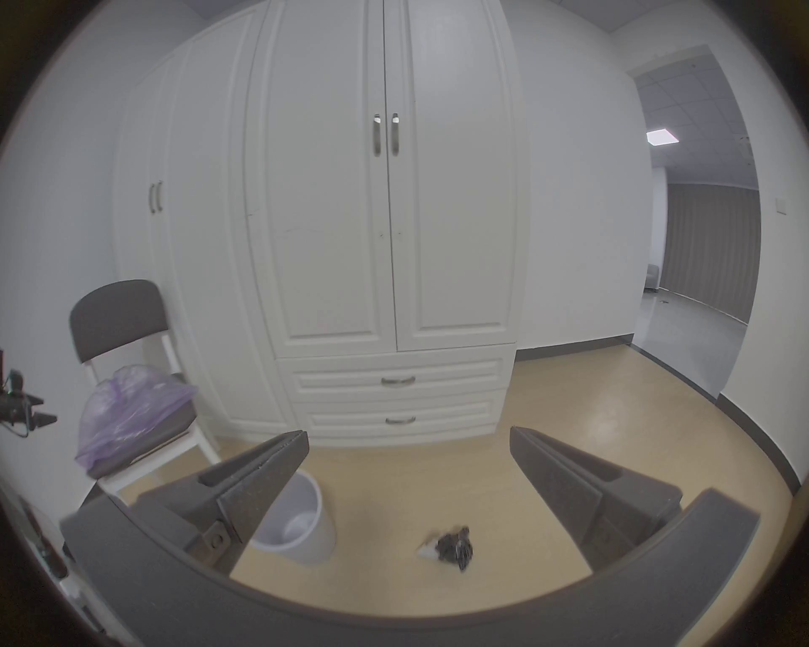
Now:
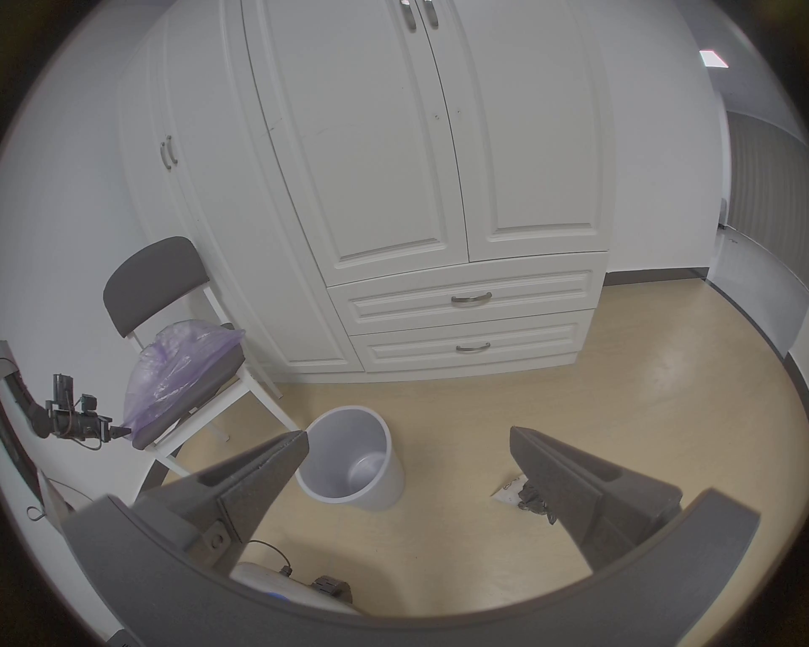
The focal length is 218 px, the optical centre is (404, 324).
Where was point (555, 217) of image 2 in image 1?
[470, 319]
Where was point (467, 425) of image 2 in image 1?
[395, 489]
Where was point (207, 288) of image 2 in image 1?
[166, 336]
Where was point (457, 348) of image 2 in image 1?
[386, 421]
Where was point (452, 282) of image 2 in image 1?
[382, 366]
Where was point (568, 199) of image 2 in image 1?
[481, 304]
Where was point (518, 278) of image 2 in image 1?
[438, 366]
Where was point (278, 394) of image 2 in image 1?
[217, 448]
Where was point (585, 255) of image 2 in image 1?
[496, 347]
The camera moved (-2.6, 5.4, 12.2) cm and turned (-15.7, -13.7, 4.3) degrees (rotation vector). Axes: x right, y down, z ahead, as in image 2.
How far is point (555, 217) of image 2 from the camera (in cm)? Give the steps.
Same point in image 1: (470, 319)
Lens distortion: too large to triangulate
Depth by eye ≈ 42.1 cm
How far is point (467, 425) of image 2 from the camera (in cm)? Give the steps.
Same point in image 1: (395, 489)
Lens distortion: too large to triangulate
Depth by eye ≈ 63.4 cm
